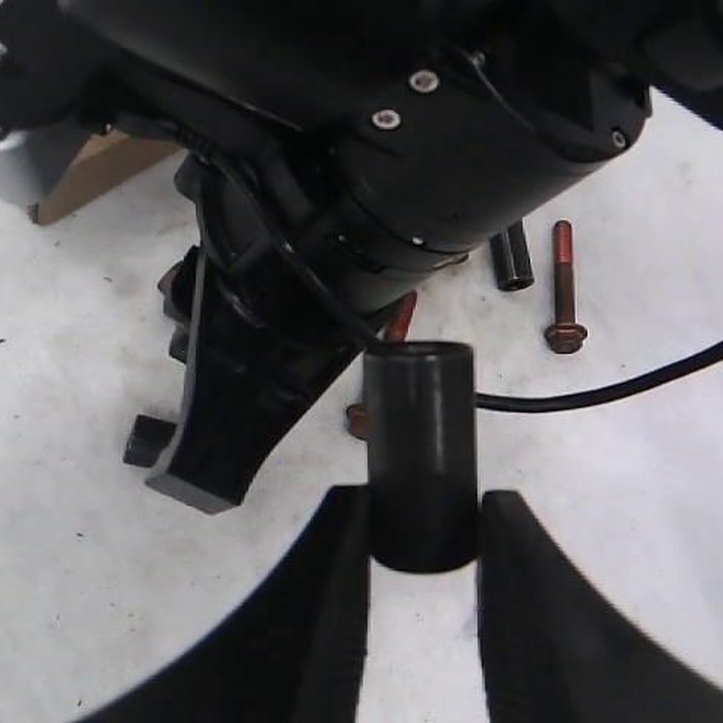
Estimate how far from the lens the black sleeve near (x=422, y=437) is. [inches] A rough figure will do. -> ~4 inches
